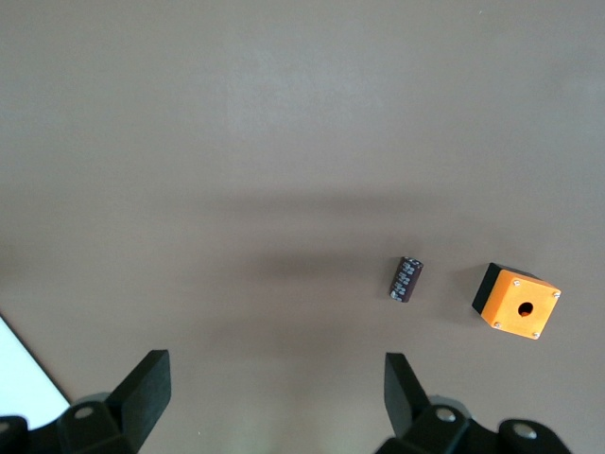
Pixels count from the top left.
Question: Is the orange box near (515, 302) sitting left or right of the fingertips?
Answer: Looks like right.

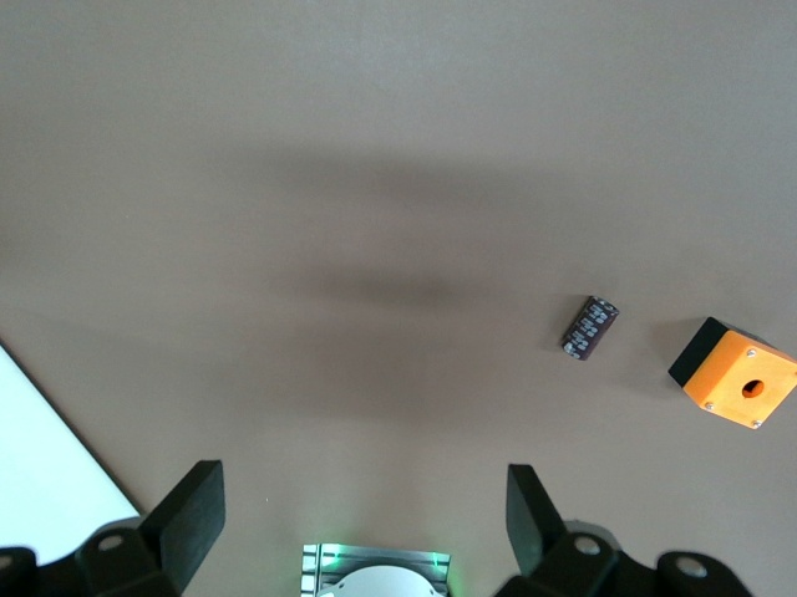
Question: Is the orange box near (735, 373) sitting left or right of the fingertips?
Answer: Looks like right.

